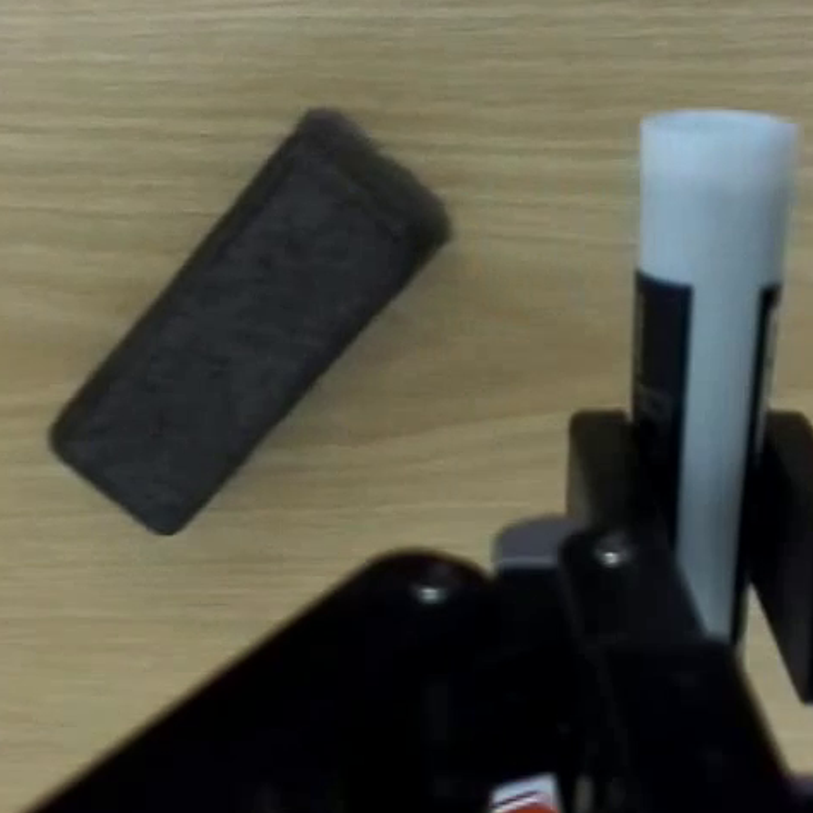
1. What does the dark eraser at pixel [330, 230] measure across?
4.7 cm
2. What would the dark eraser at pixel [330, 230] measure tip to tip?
12.9 cm
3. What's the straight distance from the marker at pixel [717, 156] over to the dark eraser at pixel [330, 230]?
19.6 cm
